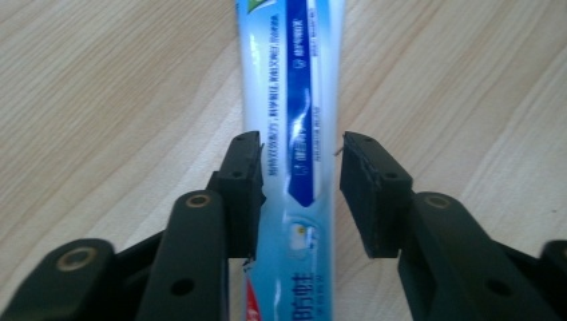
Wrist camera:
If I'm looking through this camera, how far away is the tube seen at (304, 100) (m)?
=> Approximately 0.132 meters.
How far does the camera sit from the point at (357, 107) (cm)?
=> The depth is 15.3 centimeters.
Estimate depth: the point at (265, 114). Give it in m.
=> The point at (265, 114) sits about 0.132 meters away.
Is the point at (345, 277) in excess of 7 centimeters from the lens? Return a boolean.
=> true
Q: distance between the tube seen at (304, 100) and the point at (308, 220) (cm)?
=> Just about 5.3 centimeters.
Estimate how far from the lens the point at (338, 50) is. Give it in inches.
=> 5.8 inches or so.
